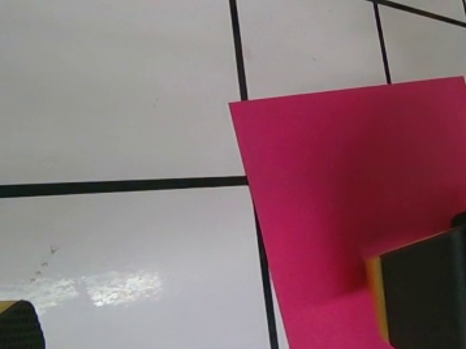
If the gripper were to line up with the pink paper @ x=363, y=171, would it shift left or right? Relative to the gripper, the pink paper @ x=363, y=171 is on the right.
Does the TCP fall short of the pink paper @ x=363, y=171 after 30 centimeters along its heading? Nope
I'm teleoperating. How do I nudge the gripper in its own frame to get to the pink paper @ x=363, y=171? Measured from the fingertips in the gripper frame, the pink paper @ x=363, y=171 lies 3.8 centimeters right, 5.6 centimeters down and 15.3 centimeters forward.
